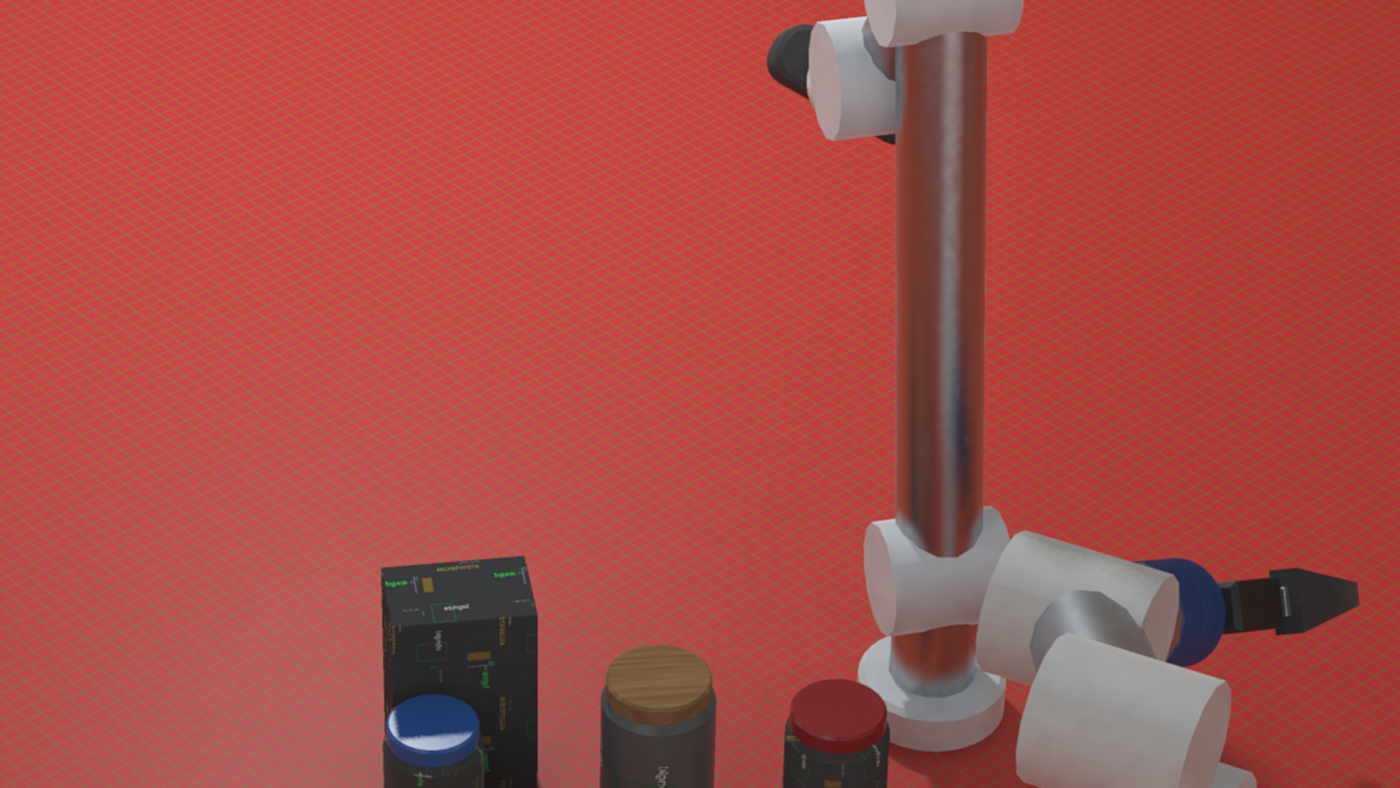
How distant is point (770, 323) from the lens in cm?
356.9

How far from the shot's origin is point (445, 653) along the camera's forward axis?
9.830 feet

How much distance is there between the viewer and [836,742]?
116.47 inches

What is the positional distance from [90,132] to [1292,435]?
107.3cm

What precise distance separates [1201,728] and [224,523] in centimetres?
95.4

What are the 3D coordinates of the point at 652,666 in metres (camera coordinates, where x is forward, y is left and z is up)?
(3.000, 0.032, -0.186)

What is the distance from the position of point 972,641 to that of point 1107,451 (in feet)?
1.20

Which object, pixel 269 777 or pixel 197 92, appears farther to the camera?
pixel 197 92

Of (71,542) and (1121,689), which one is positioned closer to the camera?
(1121,689)

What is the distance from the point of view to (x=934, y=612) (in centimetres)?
306.8

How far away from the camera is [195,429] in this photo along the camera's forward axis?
3431mm

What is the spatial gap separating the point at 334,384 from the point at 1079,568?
853 mm

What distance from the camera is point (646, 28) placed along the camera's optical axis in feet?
12.95

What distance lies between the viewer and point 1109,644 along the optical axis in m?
2.73

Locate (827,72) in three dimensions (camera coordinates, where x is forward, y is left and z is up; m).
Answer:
(2.966, -0.086, 0.217)

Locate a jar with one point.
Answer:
(433, 745)

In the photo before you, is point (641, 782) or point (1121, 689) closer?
point (1121, 689)

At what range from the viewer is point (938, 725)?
10.214ft
